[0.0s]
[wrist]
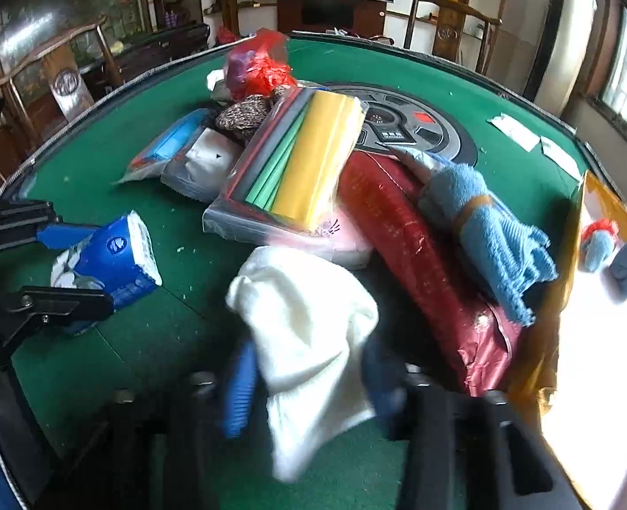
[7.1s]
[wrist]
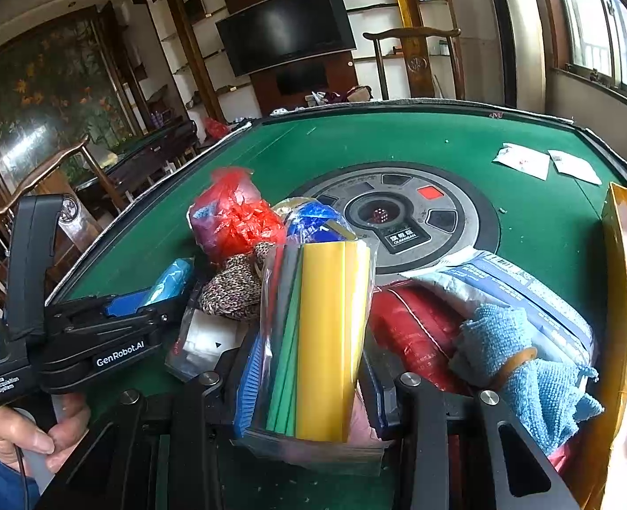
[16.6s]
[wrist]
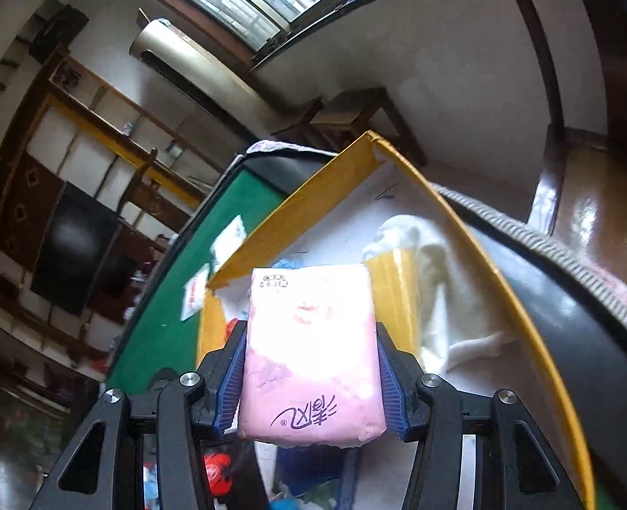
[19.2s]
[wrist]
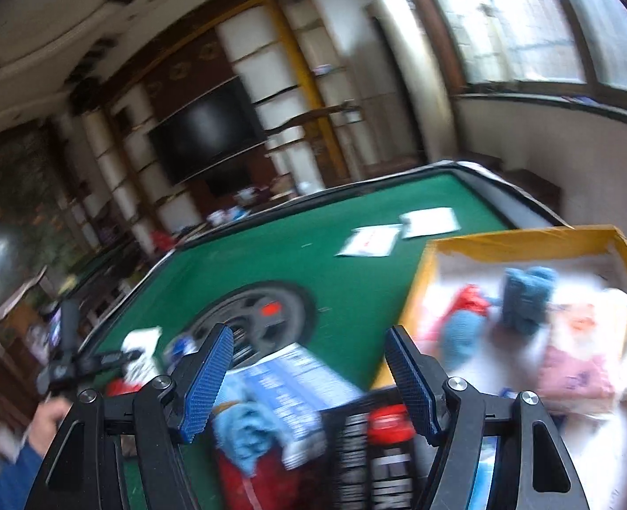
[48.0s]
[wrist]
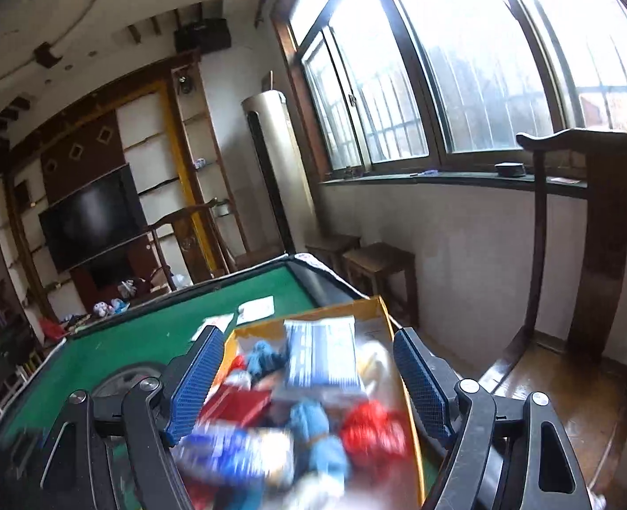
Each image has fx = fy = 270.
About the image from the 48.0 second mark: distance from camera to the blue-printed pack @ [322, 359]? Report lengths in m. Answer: 0.272 m
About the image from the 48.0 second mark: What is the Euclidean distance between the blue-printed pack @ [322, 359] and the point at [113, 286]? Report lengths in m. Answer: 2.988 m
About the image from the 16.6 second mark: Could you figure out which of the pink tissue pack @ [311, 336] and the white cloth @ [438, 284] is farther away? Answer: the white cloth
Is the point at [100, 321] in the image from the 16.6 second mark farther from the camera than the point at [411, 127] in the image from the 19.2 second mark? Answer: yes
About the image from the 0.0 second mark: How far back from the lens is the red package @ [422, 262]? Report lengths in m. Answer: 0.120 m
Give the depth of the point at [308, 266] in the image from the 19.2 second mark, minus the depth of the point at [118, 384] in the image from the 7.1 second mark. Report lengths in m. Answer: 0.270 m
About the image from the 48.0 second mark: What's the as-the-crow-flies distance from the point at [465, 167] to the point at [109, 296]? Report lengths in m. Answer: 3.262 m
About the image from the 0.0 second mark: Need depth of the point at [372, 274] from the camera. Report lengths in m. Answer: 0.152 m
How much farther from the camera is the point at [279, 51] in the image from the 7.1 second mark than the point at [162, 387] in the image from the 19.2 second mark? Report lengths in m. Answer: 1.998 m
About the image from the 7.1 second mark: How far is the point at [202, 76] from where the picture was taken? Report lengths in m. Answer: 2.525 m
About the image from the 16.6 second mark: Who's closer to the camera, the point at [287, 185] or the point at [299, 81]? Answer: the point at [287, 185]
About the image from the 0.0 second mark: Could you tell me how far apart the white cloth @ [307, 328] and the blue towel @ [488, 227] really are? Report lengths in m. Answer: 0.086 m
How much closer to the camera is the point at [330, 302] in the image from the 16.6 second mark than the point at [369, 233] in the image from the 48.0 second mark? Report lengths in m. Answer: 1.666 m
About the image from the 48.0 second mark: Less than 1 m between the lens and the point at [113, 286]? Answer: no
